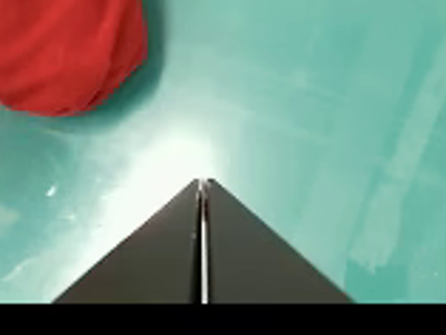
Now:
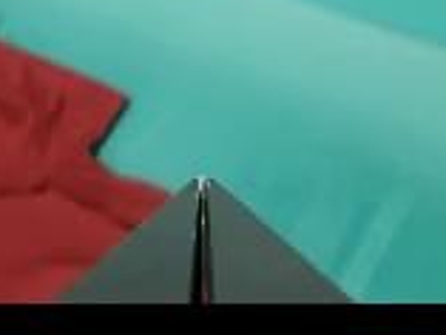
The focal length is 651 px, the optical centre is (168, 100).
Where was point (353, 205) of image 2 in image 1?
[381, 48]
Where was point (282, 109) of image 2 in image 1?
out of view
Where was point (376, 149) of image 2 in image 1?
out of view
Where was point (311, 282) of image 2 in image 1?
on the gripper
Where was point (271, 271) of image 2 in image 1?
on the gripper
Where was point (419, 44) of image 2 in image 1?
out of view
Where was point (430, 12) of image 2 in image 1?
out of view
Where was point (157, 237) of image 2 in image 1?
on the gripper
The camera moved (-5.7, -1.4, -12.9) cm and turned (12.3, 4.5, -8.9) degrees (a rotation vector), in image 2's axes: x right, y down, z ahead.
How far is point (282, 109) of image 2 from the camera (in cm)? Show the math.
Match in image 1: out of view, so can't triangulate
Depth by eye ≈ 59.3 cm
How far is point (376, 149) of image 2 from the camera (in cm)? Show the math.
Match in image 1: out of view, so can't triangulate
Depth by eye ≈ 56.0 cm
